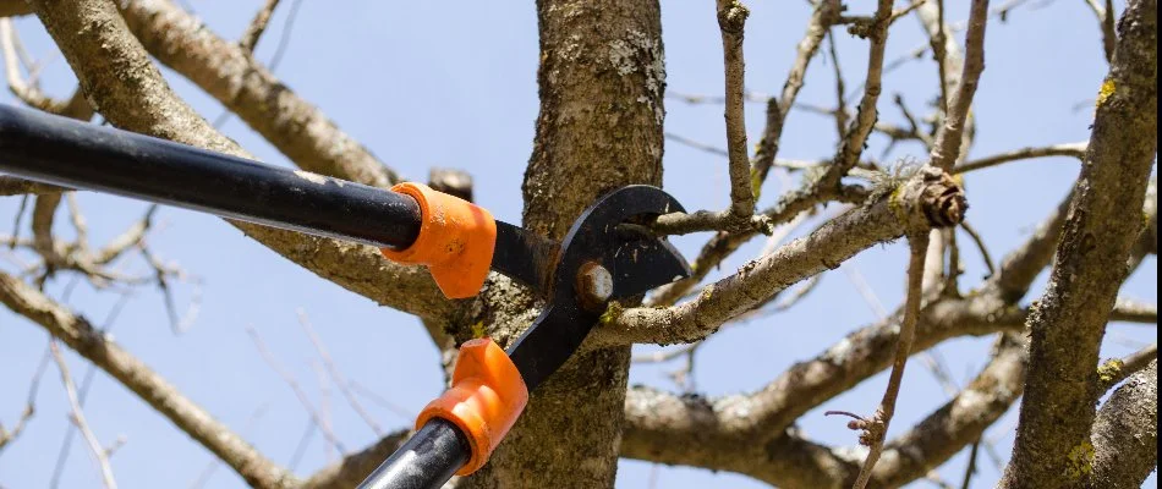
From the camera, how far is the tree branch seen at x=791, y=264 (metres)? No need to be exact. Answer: Depth: 0.81 metres.
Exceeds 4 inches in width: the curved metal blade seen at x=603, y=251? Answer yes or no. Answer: no
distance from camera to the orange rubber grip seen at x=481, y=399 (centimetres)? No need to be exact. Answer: It's about 87 centimetres away.
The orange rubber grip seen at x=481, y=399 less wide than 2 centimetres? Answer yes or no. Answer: no
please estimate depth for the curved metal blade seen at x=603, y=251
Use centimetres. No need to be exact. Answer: The curved metal blade seen at x=603, y=251 sits about 96 centimetres away.
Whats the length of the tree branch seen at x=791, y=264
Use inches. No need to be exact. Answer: It's 7 inches long.
